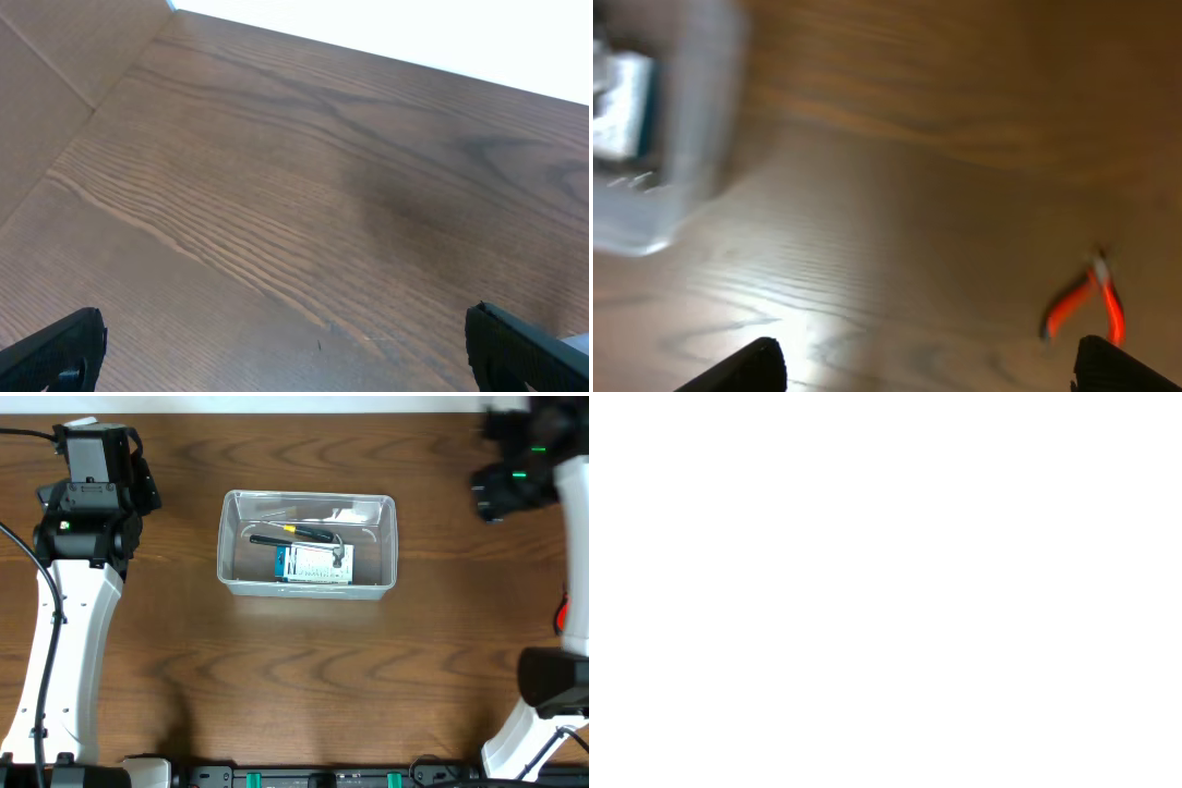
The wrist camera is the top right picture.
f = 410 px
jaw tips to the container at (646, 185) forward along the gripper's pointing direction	9.7 in
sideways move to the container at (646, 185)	left by 9.3 in
